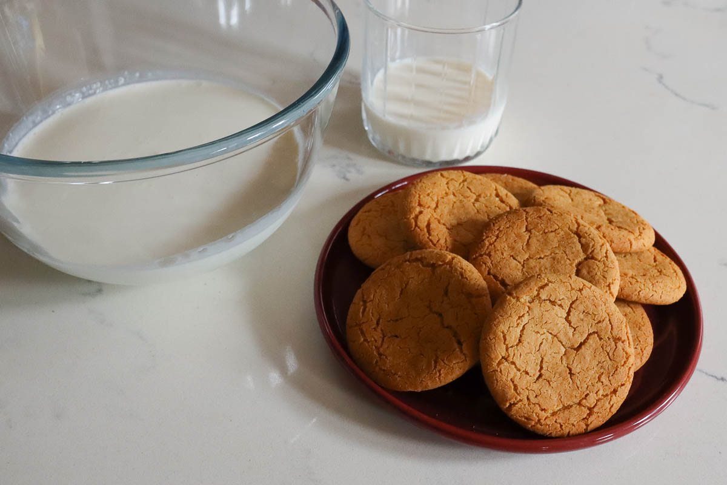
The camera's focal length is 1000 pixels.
In the real scene, the golden brown cookie at (557, 354) and the red ceramic plate at (471, 390) are separated by 44 mm, point to point.
In the real scene, point (56, 365) and point (490, 237) are separated by 218 mm, point to point.
In the real scene, point (539, 111) and point (363, 181) are separated by 138 mm, point to point.
The z-distance from the camera to the red ceramic plate is 459 mm.
The distance from the camera to the golden brown cookie at (557, 354) comes out to 442 mm.
